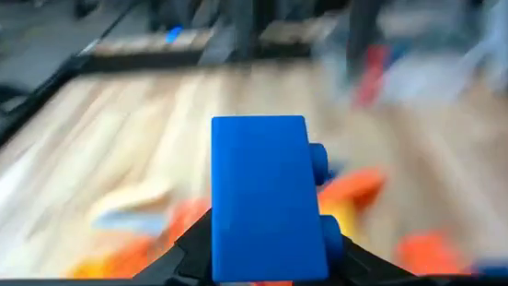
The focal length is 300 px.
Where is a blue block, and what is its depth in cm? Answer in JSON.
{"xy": [269, 244], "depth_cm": 5.8}
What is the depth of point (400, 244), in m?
0.25
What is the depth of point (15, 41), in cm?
353.2
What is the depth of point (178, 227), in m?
0.28
